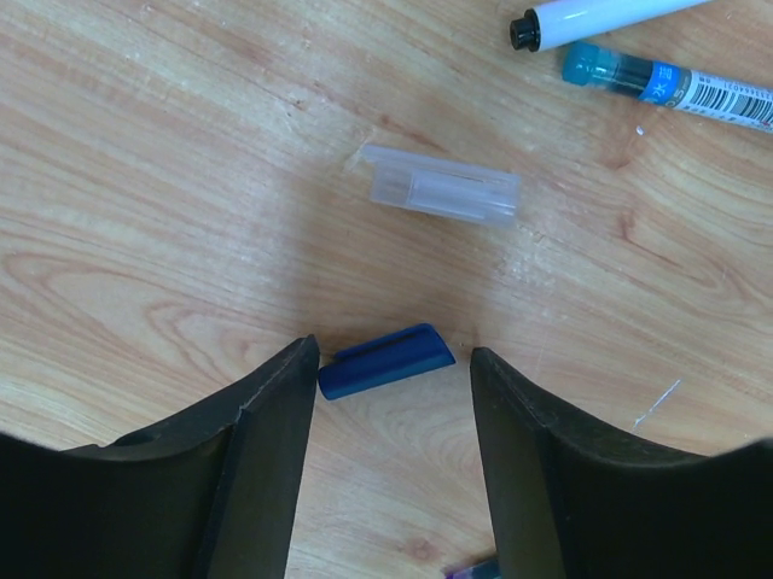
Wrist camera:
Prompt: Side offset from my fingertips to the white pen at (551, 24) in cm? Roughly is fine.
Response: 4cm right

Prompt: How much left-right adjustment before the fingers are lined up with the teal pen at (658, 83) in cm? Roughly is fine.
Response: 7cm right

Prompt: Distance the end effector must still advance to draw level with the teal pen at (658, 83) in cm? Roughly is fine.
Response: 3cm

Prompt: Tell me the along-axis distance from the gripper's tips to the white pen at (551, 24). (in cm) Roughly is fine.
Response: 4cm

